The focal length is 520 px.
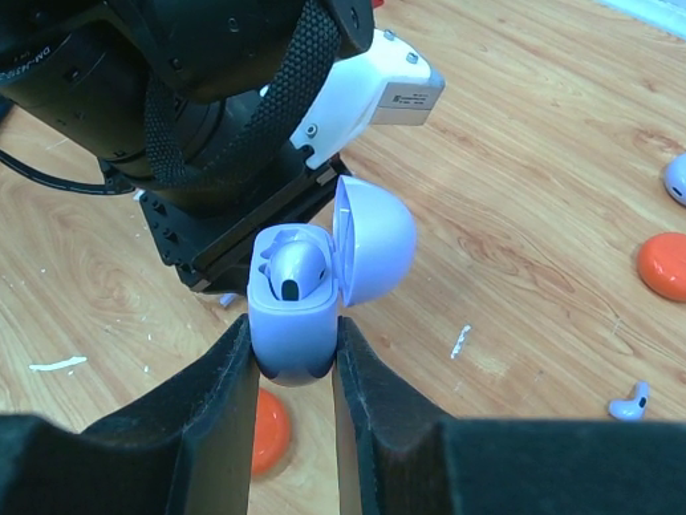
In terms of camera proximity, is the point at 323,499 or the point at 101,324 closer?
the point at 323,499

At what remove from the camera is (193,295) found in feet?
1.106

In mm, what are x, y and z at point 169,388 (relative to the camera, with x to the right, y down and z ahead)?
(-31, 24, 91)

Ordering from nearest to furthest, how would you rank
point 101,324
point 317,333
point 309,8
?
point 317,333 → point 309,8 → point 101,324

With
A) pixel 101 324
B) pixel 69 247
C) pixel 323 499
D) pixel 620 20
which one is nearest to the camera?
pixel 323 499

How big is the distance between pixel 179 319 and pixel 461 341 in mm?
180

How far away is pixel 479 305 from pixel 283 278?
255 mm

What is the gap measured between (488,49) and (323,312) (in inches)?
18.01

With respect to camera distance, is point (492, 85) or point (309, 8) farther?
point (492, 85)

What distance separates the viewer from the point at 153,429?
7.0 cm

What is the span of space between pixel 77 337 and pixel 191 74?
0.233m

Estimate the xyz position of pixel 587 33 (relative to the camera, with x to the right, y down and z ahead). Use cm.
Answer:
(23.8, -21.8, 51.2)

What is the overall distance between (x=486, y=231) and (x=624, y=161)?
0.141 meters

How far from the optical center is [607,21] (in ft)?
1.718

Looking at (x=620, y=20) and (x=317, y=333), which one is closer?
(x=317, y=333)

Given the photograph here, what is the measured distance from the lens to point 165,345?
31.7 cm

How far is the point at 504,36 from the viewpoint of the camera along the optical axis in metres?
0.504

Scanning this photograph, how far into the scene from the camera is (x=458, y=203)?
1.274ft

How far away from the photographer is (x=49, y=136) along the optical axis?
1.352 ft

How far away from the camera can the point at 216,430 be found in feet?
0.266

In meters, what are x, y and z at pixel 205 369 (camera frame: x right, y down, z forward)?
(-0.027, 0.022, 0.101)

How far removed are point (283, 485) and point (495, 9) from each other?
1.601 feet

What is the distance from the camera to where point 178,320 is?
1.073 feet
